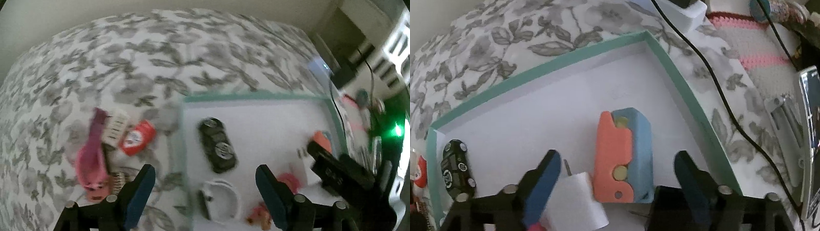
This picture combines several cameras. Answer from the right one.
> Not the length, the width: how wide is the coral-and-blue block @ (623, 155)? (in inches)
~1.6 inches
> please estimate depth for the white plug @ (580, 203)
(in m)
~0.109 metres
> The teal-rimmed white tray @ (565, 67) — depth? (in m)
~0.173 metres
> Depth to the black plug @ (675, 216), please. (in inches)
~3.8 inches
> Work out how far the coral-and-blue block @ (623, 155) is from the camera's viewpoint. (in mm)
~117 millimetres
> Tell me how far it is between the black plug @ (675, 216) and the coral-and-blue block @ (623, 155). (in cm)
~5.4 centimetres
